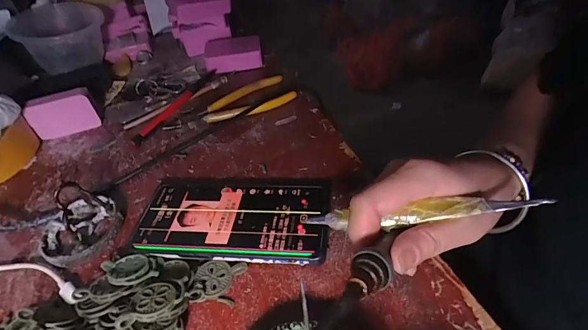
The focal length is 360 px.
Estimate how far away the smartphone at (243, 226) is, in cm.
30.7
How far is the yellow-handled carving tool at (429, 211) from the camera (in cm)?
22.9
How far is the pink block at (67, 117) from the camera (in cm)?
42.6
